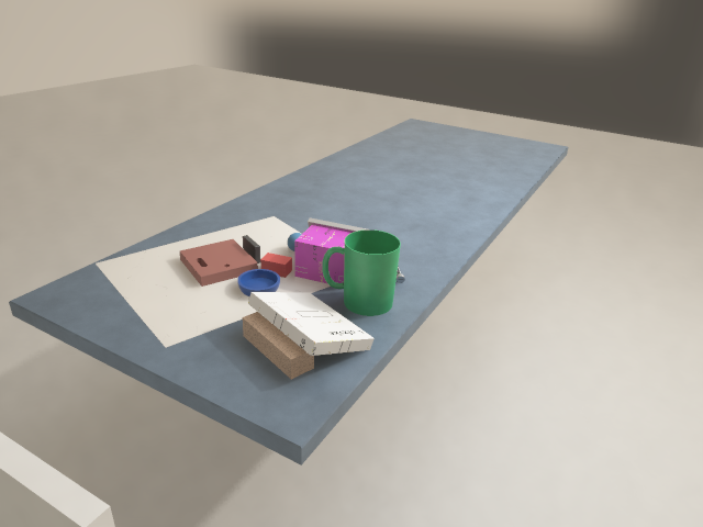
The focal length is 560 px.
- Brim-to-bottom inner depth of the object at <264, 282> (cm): 1.4
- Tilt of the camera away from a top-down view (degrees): 62
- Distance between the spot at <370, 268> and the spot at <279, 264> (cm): 20.1
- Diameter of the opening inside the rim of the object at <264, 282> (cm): 6.2
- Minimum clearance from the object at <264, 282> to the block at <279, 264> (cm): 1.3
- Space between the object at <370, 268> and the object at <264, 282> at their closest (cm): 8.0
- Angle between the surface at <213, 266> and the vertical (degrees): 90
